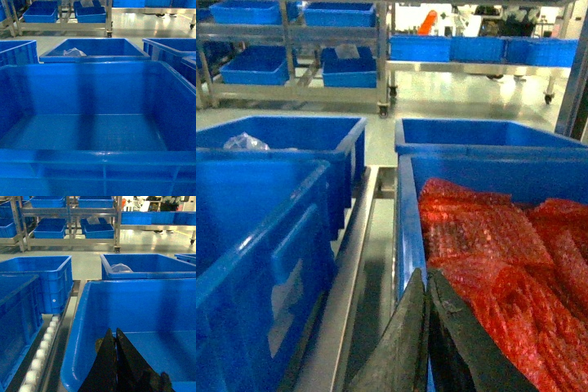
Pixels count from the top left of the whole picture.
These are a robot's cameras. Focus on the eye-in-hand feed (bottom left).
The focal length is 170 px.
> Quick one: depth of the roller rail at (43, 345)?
45.1 centimeters.
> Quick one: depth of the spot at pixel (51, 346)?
46.7 centimeters.
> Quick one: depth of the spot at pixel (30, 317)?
44.9 centimeters.
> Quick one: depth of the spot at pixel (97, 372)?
6.7 centimeters.
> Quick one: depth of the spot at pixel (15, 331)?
36.8 centimeters.
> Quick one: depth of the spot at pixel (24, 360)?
43.4 centimeters.
